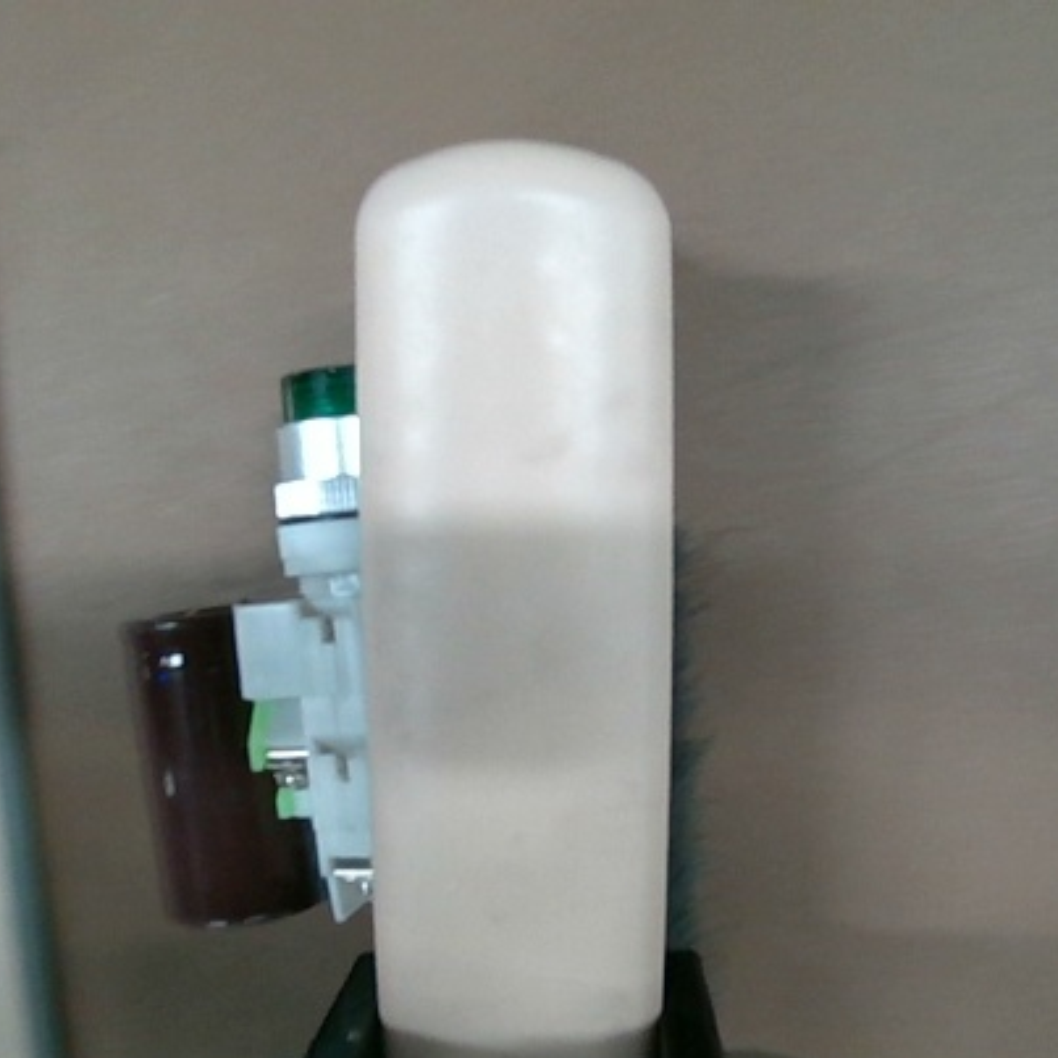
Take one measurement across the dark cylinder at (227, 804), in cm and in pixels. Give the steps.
True size: about 4.9 cm
Endpoints: (197, 609), (246, 923)
Size in pixels = sqrt((246 - 197)^2 + (923 - 609)^2) = 318 px
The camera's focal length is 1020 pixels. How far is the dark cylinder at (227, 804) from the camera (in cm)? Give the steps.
Distance = focal length * true size / size in pixels = 1020 * 4.9 / 318 = 15.7 cm
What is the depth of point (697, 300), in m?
0.158
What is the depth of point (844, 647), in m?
0.160
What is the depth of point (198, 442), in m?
0.178
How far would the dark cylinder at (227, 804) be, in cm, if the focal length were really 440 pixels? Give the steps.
Distance = focal length * true size / size in pixels = 440 * 4.9 / 318 = 6.8 cm
